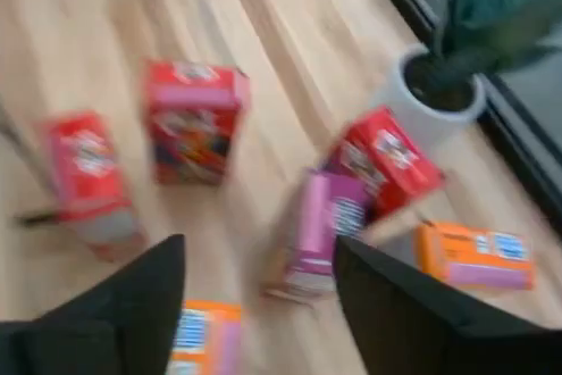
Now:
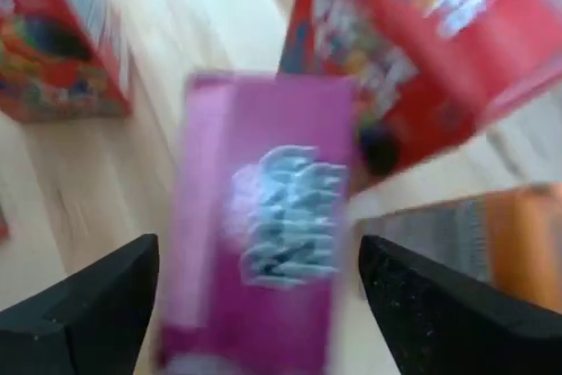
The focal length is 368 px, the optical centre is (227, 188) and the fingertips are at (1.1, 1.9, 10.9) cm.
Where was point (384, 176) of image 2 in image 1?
[370, 224]
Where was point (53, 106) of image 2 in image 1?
[188, 176]
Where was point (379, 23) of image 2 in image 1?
[373, 161]
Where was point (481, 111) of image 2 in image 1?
[412, 197]
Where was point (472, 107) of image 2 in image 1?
[409, 195]
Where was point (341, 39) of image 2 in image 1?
[355, 164]
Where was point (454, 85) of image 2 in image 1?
[402, 187]
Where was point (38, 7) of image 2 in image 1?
[223, 133]
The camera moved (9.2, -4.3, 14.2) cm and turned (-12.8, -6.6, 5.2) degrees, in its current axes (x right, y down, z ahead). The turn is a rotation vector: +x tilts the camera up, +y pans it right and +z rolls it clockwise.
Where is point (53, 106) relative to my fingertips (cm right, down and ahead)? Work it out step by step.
Same point in image 1: (188, 176)
Lens distortion: small
Corrected for the turn = (188, 176) rotated by (12.8, 6.6, -5.2) degrees = (225, 94)
Parallax in x = 225 - 53 = 172 px
Pixels from centre = 225 - 227 = -2 px
Depth = (focal length · move right - pixels from centre · move ahead) / parallax = (368 · 9.2 - (-2) · 14.2) / 172 = (3385.6 - (-28.4)) / 172 = 3414 / 172 = 19.8 cm
Right of the camera = (x - centre x) · depth / focal length = (53 - 227) · 19.8 / 368 = -9.4 cm
Down from the camera = (y - centre y) · depth / focal length = (106 - 188) · 19.8 / 368 = -4.4 cm
Offset = (right, down, depth) - fingertips = (-9.4, -4.4, 19.8) - (1.1, 1.9, 10.9) = (-10.5, -6.3, 8.9) cm
Between the fingers? no
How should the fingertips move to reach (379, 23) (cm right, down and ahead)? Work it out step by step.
Same point in image 1: (373, 161)
Lens distortion: too large to triangulate
Estimated depth ≈ 10.2 cm
Right of the camera = (x - centre x) · depth / focal length = (379 - 227) · 10.2 / 368 = 4.2 cm
Down from the camera = (y - centre y) · depth / focal length = (23 - 188) · 10.2 / 368 = -4.6 cm
Offset = (right, down, depth) - fingertips = (4.2, -4.6, 10.2) - (1.1, 1.9, 10.9) = (3.1, -6.5, -0.7) cm
Between the fingers? no
